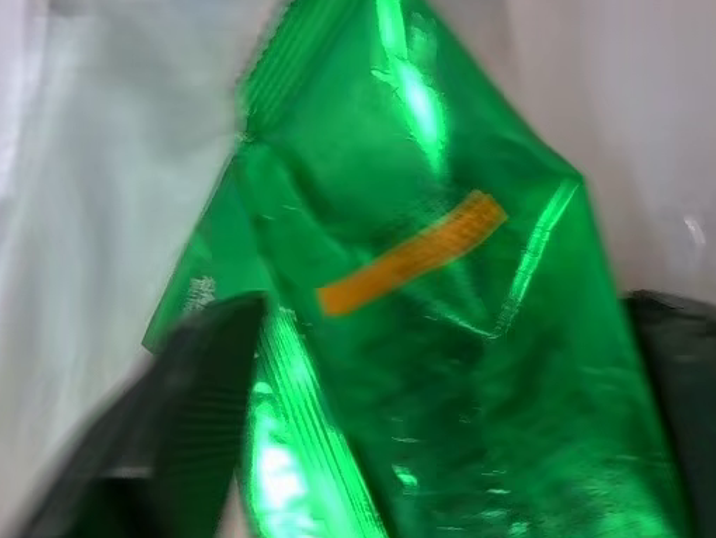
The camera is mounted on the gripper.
In this image, the depth of the shiny green snack packet @ (420, 329) is roughly 10.0 centimetres.
From where the picture was taken, point (305, 389) is about 10.9 centimetres away.
The distance from the camera to point (260, 219) is 11.5 centimetres.
Given point (164, 422) and point (392, 285), the farther one from the lens is point (392, 285).
The camera's distance to point (570, 394) comes out to 8.6 centimetres.
Measured in 3D, the distance from the shiny green snack packet @ (420, 329) to point (586, 329) is 2.9 centimetres.
